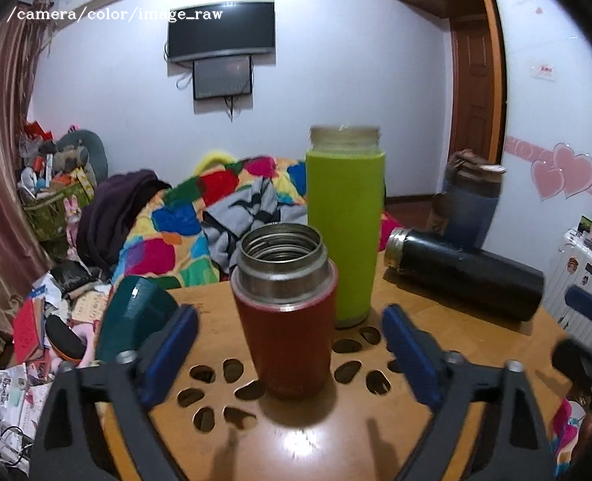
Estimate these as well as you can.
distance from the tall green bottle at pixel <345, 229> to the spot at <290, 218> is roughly forty-nine centimetres
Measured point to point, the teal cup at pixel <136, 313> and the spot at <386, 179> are two hundred thirty centimetres apart.
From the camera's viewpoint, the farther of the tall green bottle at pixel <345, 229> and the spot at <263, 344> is the tall green bottle at pixel <345, 229>.
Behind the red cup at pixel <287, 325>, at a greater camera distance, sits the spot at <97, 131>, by one hundred twelve centimetres.
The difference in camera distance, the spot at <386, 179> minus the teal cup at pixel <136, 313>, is one hundred ninety-eight centimetres.
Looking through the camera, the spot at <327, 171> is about sixteen centimetres away.
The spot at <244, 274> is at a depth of twelve centimetres.
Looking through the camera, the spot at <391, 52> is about one hundred fifty-four centimetres away.
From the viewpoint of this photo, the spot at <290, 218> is sixty-seven centimetres away.
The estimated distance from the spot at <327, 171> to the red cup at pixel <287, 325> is ten centimetres.
